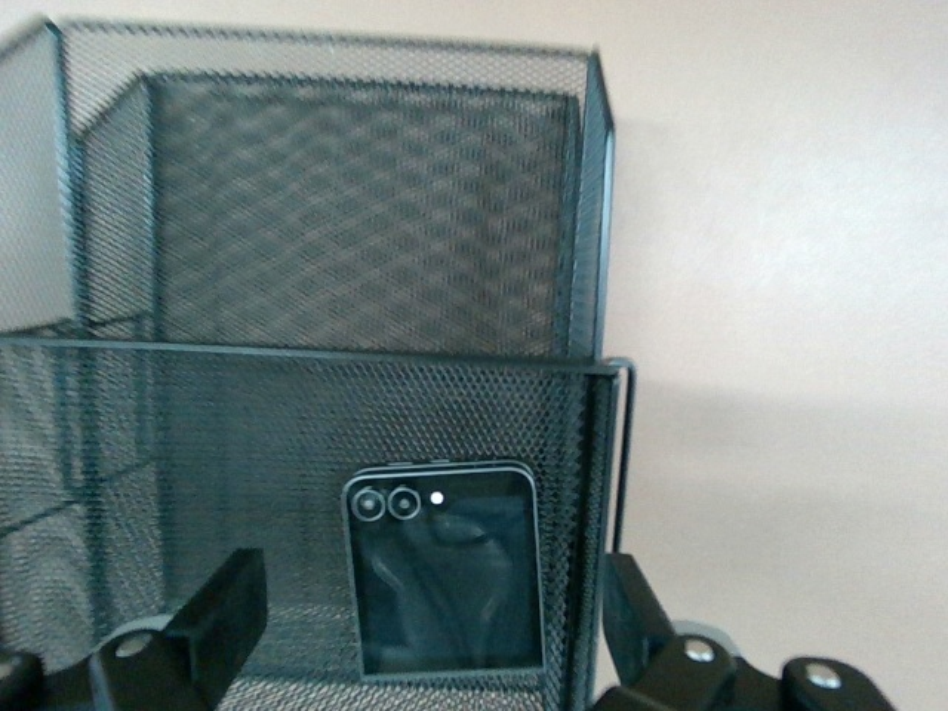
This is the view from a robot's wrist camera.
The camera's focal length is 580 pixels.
Edge to edge, the folded phone at (442,571) spans 7.0 cm.
The z-distance from the camera to the folded phone at (442,571) is 21.4 cm.
